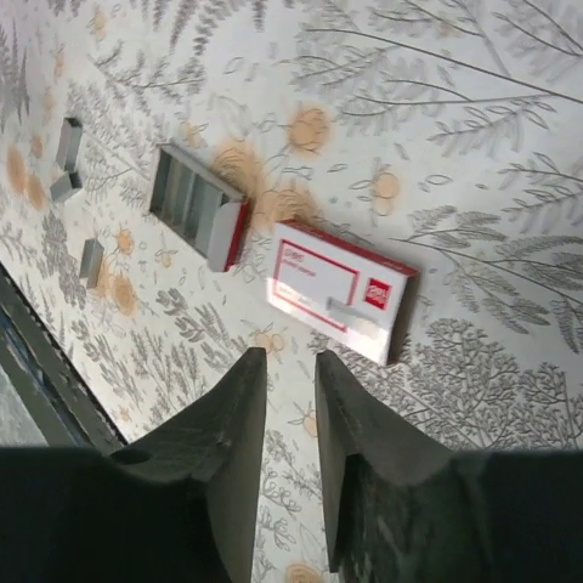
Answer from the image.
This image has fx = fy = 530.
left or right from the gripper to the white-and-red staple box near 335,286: Right.
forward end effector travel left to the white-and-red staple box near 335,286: 0.057 m.
